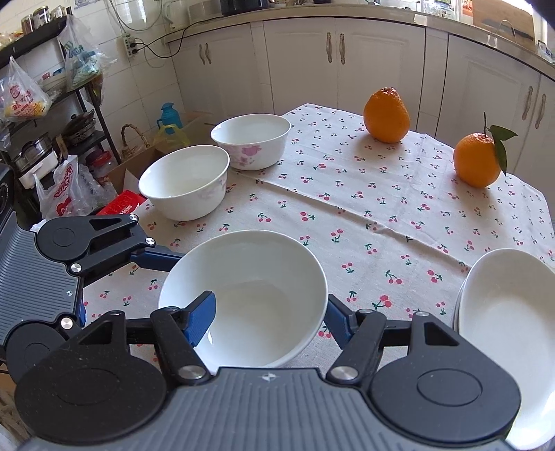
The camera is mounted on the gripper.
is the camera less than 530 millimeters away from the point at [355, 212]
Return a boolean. true
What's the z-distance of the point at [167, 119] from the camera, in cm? approx. 146.5 centimeters
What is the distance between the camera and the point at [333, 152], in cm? approx. 37.4 centimeters
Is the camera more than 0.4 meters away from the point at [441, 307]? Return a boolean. false
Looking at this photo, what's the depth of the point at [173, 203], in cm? approx. 25.0 centimeters
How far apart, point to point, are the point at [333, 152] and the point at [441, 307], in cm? approx. 27.5 centimeters
